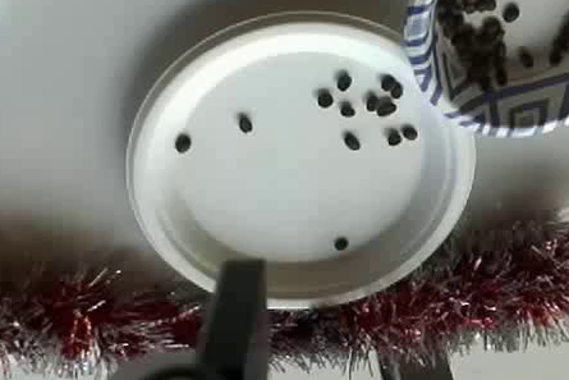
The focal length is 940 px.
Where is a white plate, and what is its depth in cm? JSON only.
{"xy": [272, 196], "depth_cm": 63.1}
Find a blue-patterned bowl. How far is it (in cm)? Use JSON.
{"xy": [551, 94], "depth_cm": 58.6}
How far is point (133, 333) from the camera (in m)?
0.644
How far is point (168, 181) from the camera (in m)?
0.609
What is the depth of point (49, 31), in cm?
55.3
